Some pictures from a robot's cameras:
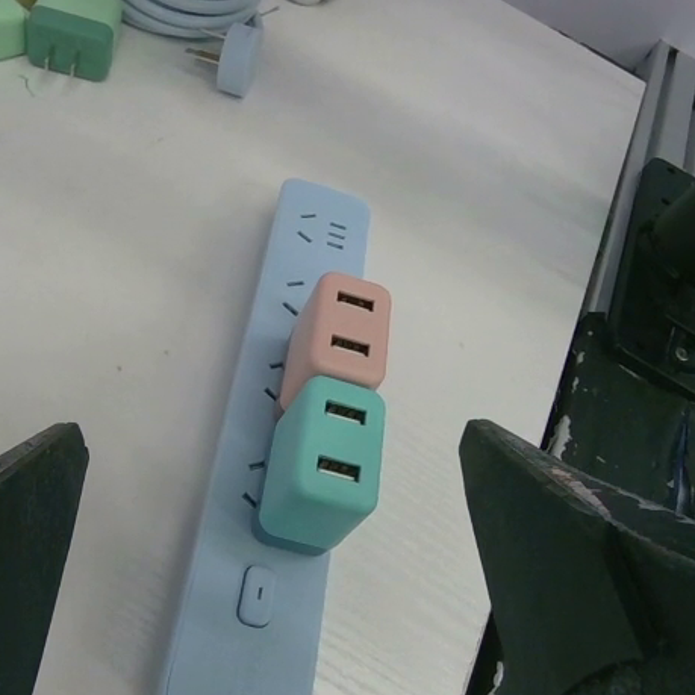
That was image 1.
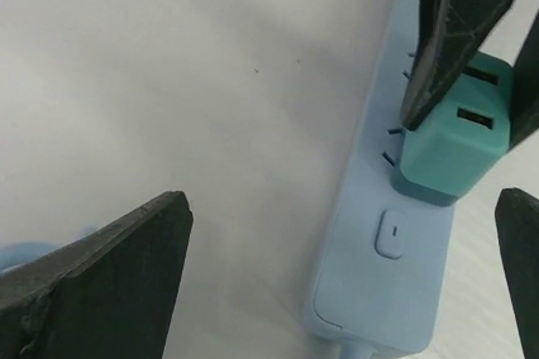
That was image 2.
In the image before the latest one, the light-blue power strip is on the left.
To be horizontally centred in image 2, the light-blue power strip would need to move left.
